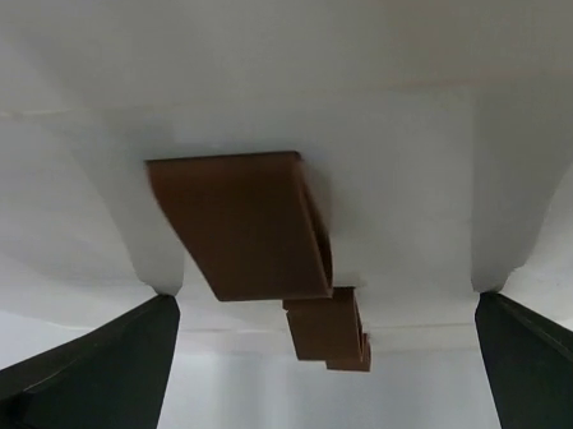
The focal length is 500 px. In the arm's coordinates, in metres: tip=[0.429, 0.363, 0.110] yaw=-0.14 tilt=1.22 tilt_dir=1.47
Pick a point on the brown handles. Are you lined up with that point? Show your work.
Brown handles: at (244, 226)
Going straight down, the gripper lands at: (326, 310)
Offset right in the picture ~ -0.005 m
Offset up in the picture ~ -0.001 m
Picture right, in the arm's axes = (cos(yaw), sin(yaw)) = (cos(-0.14), sin(-0.14)) = (0.990, -0.140)
Picture up, in the arm's axes = (-sin(yaw), cos(yaw)) = (0.140, 0.990)
Move = offset right * picture right + offset up * picture up = -0.005 * (0.990, -0.140) + (-0.001) * (0.140, 0.990) = (-0.005, 0.000) m
New position = tip + move = (0.429, 0.363) + (-0.005, 0.000) = (0.424, 0.363) m
Distance to move = sqrt((-0.005)**2 + 0.000**2) = 0.005 m
Lined up (within 0.02 m)? 0.005 < 0.02, so yes
